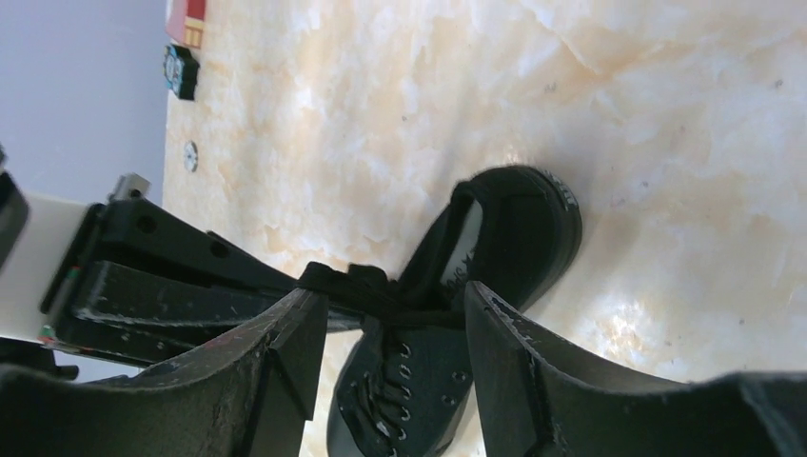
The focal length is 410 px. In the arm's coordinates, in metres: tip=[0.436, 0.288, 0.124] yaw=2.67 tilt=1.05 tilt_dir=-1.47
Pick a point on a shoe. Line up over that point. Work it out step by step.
Shoe: pixel (500, 242)
Spot straight below the gripper: (468, 273)
Error right in the image: about 0.013 m
Error up in the image: about 0.014 m
Image right, in the arm's axes = (cos(yaw), sin(yaw)) = (cos(2.67), sin(2.67)) = (-0.891, 0.454)
Image up, in the arm's axes = (-sin(yaw), cos(yaw)) = (-0.454, -0.891)
Move = error right * image right + error up * image up = 0.013 * (-0.891, 0.454) + 0.014 * (-0.454, -0.891) = (-0.018, -0.007) m
Goal = tip + move = (0.436, 0.288) + (-0.018, -0.007) = (0.418, 0.281) m
Length of the move = sqrt((-0.018)^2 + (-0.007)^2) = 0.019 m
Lined up to begin with (within 0.02 m)? 0.019 < 0.02, so yes
